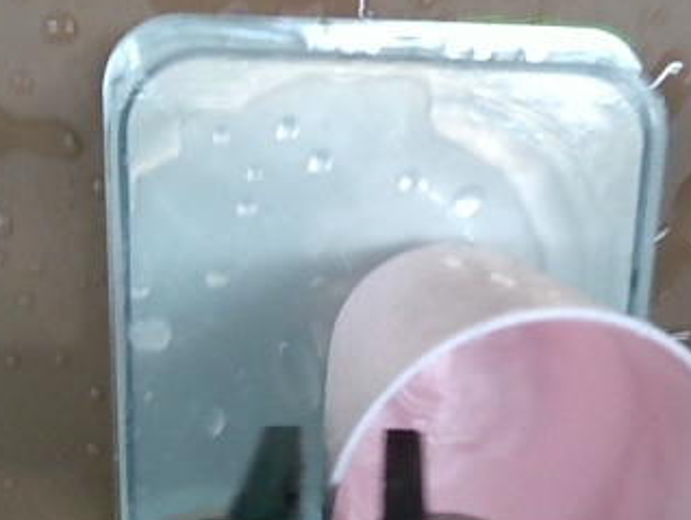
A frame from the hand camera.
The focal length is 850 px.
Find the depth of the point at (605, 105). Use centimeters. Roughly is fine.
21

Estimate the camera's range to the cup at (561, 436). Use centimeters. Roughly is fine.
22

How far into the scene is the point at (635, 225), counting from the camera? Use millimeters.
215

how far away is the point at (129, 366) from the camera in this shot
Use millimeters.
220

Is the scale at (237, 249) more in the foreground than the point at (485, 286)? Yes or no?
No.

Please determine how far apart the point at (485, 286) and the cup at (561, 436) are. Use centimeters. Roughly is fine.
6

